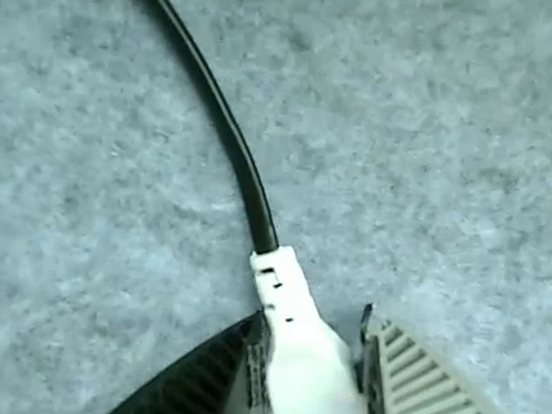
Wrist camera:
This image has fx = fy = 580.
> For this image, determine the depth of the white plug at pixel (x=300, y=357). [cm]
12.4 centimeters
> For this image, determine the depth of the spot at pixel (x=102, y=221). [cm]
12.7 centimeters
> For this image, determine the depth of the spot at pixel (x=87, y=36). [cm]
11.7 centimeters
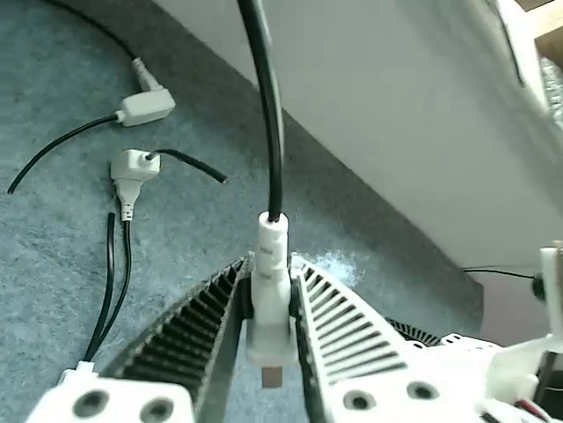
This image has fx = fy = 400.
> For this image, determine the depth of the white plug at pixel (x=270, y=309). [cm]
12.4 centimeters
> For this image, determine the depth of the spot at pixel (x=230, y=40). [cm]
47.0 centimeters
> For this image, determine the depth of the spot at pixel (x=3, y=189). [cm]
32.5 centimeters
